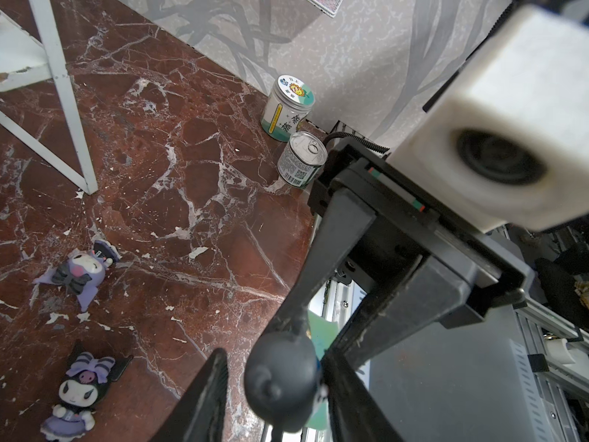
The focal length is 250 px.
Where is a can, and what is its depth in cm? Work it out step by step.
Pixel: (291, 100)
Endpoints: (268, 97), (303, 118)
Size in the image = √((303 − 268)² + (118 − 97)²) = 41 px
Physical size ≈ 7.5 cm
Depth = focal length × physical size ÷ size in the image = 250 × 7.5 ÷ 41 = 45.7 cm
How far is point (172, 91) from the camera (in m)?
0.460
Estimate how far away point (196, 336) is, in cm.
28.8
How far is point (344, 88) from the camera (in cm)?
59.1
